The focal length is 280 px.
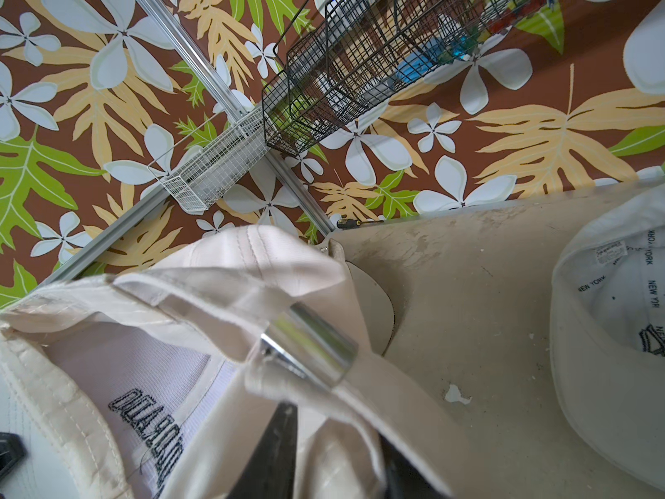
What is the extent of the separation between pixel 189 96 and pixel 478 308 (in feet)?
2.667

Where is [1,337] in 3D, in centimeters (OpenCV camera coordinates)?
(-19.7, 4.9, 16.4)

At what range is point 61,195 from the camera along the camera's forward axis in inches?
22.74

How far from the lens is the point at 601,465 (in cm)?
23.5

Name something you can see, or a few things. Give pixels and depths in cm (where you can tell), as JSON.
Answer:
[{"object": "strap", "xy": [400, 408], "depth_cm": 7.0}, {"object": "metal buckle", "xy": [310, 345]}]

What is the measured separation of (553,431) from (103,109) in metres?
0.928

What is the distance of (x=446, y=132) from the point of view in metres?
0.513

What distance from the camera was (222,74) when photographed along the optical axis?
73.5 centimetres

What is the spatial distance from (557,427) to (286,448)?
31.7 cm

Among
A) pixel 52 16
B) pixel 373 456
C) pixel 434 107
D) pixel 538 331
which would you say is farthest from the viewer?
pixel 52 16

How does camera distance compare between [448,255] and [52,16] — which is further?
[52,16]

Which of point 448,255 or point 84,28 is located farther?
point 84,28

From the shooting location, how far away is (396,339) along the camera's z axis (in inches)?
17.83

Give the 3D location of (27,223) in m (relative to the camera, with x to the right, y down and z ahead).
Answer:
(-0.604, -0.047, 0.547)

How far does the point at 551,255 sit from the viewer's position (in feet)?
1.263

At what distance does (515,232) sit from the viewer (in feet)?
1.482

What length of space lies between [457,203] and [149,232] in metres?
0.721

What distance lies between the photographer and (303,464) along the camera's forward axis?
0.246 feet
